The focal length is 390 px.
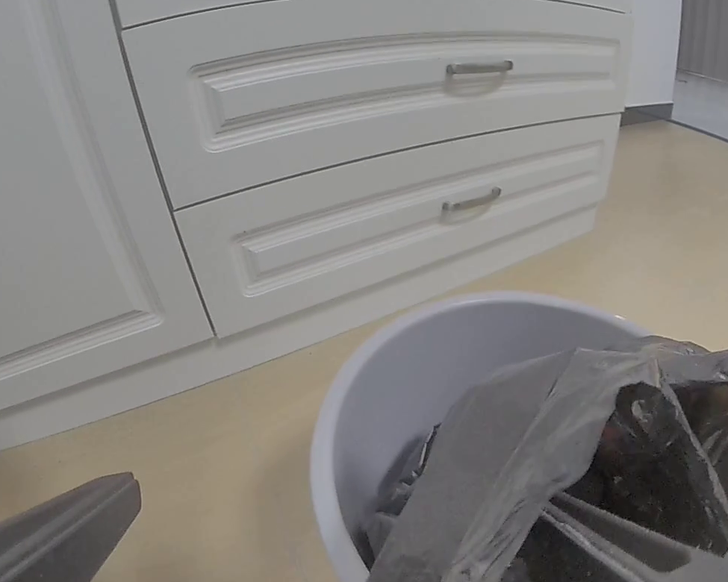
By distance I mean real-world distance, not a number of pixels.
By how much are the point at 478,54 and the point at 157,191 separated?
417 millimetres

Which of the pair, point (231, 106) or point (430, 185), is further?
point (430, 185)

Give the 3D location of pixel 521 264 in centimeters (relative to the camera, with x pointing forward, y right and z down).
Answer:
(71.1, 29.7, -4.9)

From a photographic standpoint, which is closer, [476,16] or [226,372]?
[476,16]

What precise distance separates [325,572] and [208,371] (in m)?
0.302

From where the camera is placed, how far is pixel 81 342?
1.251ft

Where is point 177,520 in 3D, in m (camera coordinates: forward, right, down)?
(0.353, -0.198, 0.254)

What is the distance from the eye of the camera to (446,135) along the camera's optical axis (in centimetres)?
47.8

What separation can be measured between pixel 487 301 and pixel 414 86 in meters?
0.293

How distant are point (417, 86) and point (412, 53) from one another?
39mm

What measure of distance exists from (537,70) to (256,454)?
640mm

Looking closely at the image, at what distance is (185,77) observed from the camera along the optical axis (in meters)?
0.304

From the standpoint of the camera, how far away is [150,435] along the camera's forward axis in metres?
0.442

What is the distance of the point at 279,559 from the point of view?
0.329 m

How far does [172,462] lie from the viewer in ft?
1.355

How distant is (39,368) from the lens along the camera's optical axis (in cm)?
36.3

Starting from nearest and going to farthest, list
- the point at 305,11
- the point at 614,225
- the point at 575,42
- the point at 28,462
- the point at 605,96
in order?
the point at 305,11 < the point at 28,462 < the point at 575,42 < the point at 605,96 < the point at 614,225

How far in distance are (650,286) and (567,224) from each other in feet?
0.656

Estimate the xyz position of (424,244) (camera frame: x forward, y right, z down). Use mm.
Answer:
(560, 88, -67)

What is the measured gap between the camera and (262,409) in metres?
0.480

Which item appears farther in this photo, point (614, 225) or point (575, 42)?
point (614, 225)

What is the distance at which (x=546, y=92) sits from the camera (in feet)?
1.720

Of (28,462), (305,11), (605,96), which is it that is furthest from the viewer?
(605,96)
